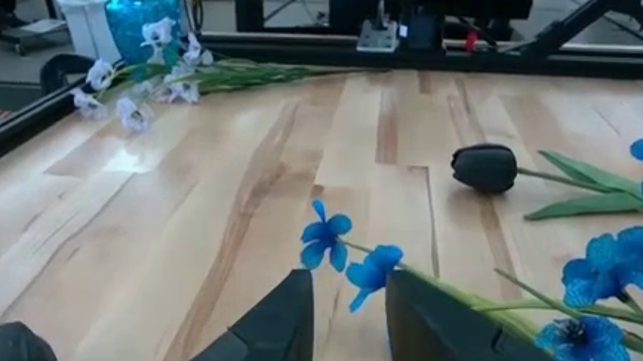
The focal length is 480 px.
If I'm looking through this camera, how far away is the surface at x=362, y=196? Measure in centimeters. 35.1 centimetres
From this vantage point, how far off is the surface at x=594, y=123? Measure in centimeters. 48.0 centimetres
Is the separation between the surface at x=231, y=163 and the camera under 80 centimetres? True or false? true
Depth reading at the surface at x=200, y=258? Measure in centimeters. 28.4 centimetres
